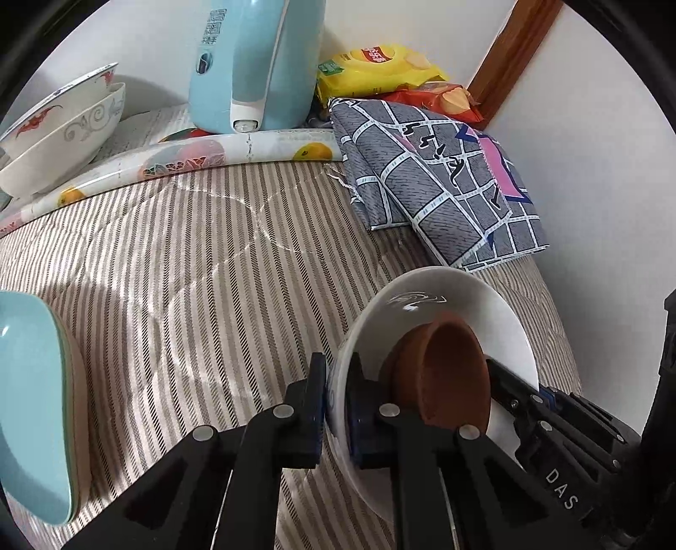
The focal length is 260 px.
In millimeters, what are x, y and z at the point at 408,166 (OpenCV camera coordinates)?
(55, -94, 168)

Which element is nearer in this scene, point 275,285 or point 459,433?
point 459,433

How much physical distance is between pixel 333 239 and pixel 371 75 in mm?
230

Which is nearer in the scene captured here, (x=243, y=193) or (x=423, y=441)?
(x=423, y=441)

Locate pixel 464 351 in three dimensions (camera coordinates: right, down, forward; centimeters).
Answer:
(7.0, 3.0, 12.4)

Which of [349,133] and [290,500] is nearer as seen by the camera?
[290,500]

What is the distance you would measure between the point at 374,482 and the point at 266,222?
0.584ft

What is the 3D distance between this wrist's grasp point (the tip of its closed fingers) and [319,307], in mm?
46

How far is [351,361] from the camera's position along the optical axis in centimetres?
9.4

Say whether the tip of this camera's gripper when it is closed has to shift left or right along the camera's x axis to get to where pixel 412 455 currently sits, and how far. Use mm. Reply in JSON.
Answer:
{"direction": "right", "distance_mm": 21}

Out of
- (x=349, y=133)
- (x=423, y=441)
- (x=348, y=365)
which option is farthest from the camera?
(x=349, y=133)

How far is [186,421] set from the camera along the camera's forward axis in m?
0.115

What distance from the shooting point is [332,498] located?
11.5 cm

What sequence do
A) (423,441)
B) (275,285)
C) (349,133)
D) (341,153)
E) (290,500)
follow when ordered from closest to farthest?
(423,441) → (290,500) → (275,285) → (349,133) → (341,153)

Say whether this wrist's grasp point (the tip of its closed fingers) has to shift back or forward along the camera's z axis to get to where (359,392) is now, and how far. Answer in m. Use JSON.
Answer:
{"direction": "back", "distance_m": 0.045}

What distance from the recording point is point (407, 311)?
12.2cm

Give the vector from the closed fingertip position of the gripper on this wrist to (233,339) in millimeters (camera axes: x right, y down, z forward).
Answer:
(-59, -8, 13)

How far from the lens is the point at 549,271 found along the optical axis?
0.353 meters

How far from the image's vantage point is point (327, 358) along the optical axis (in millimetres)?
153

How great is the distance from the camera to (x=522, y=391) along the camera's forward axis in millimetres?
104

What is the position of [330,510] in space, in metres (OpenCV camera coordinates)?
(-0.002, 0.123, 0.111)

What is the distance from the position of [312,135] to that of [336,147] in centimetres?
2.7

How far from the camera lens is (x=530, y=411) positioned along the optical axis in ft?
0.299

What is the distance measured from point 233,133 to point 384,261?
0.187 meters

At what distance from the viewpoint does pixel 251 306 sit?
156 millimetres

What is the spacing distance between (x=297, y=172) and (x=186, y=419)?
0.215 m

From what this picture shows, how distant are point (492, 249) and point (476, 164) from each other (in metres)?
0.098
